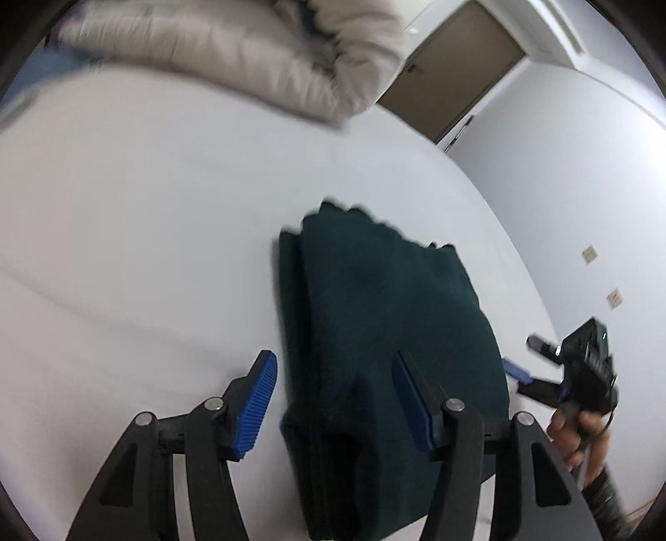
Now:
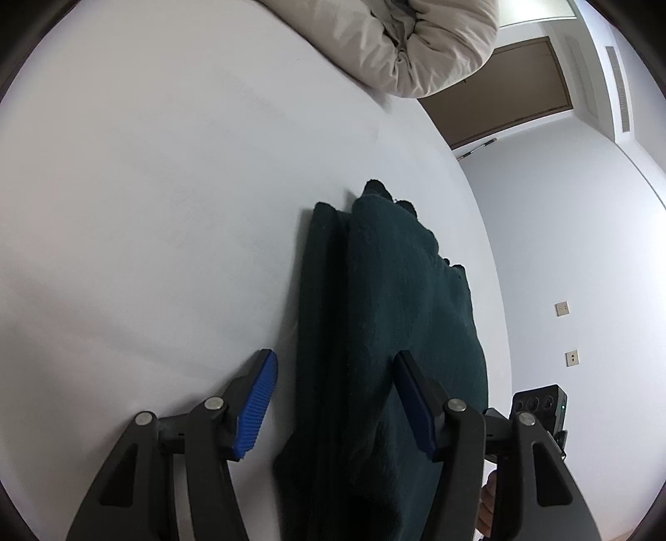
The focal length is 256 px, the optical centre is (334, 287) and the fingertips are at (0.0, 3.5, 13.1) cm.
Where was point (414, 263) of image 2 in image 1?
[373, 256]
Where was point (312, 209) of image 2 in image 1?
[278, 238]
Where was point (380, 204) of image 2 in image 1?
[324, 218]
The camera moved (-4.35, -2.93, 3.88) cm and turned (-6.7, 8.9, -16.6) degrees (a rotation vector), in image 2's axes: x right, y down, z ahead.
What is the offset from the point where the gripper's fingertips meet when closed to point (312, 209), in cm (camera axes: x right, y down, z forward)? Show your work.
Same point in image 1: (278, 238)
Lens distortion: small
Corrected for the turn = (278, 238) rotated by (6.7, -8.9, 16.6) degrees = (255, 182)
Disparity in x = 255 − 312 = -57 px
Pixels from centre = 255 − 334 = -79 px
Depth = (focal length × move right − pixels from centre × move ahead) / disparity = (256 × (-4.35) − (-79) × 3.88) / (-57) = (-1113.6 − (-306.52)) / (-57) = -807.08 / (-57) = 14.2 cm
Right of the camera ≈ -1.2 cm
Down from the camera ≈ -4.5 cm
From the fingertips = (right, down, depth) − fingertips = (-1.2, -4.5, 14.2) − (0.0, 3.5, 13.1) = (-1.2, -8.0, 1.1) cm
Between the fingers? no
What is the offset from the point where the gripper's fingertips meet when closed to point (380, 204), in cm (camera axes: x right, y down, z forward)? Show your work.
Same point in image 1: (324, 218)
Lens distortion: small
Corrected for the turn = (324, 218) rotated by (6.7, -8.9, 16.6) degrees = (309, 178)
Disparity in x = 309 − 380 = -71 px
Pixels from centre = 309 − 334 = -25 px
Depth = (focal length × move right − pixels from centre × move ahead) / disparity = (256 × (-4.35) − (-25) × 3.88) / (-71) = (-1113.6 − (-97)) / (-71) = -1016.6 / (-71) = 14.3 cm
Right of the camera ≈ 2.7 cm
Down from the camera ≈ -4.9 cm
From the fingertips = (right, down, depth) − fingertips = (2.7, -4.9, 14.3) − (0.0, 3.5, 13.1) = (2.7, -8.4, 1.2) cm
Between the fingers? no
